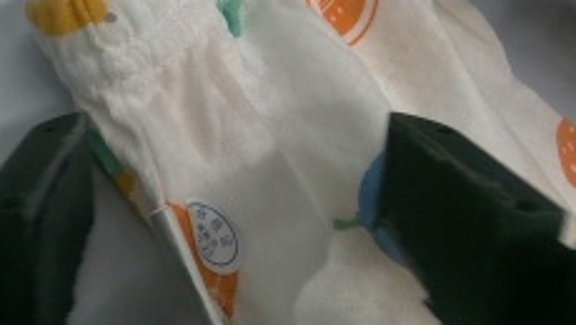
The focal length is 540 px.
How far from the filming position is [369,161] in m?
0.101

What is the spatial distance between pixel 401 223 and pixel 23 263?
5.8 centimetres

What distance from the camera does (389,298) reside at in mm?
104

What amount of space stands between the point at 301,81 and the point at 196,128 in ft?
0.075

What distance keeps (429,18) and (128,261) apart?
9.2 cm

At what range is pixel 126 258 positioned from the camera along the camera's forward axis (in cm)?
10.5

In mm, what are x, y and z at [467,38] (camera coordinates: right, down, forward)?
(55, -39, 179)

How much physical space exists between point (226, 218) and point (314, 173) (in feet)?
0.058

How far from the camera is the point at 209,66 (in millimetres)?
103

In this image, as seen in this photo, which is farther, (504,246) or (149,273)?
(149,273)

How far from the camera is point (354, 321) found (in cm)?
10.9

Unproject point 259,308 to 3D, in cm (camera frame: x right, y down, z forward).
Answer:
(-0.6, 2.6, 10.0)

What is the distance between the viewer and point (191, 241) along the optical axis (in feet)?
0.310

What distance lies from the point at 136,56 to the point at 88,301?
4.7 centimetres

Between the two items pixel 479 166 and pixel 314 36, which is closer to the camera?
pixel 479 166

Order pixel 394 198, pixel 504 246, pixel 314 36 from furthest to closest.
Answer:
1. pixel 314 36
2. pixel 394 198
3. pixel 504 246

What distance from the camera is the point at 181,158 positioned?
3.88 inches

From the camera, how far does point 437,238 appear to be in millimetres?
85

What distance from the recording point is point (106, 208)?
0.348 feet

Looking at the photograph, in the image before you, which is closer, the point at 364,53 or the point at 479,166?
the point at 479,166

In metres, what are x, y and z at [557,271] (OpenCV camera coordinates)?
(0.032, 0.013, 0.074)

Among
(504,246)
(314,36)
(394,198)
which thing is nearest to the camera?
(504,246)
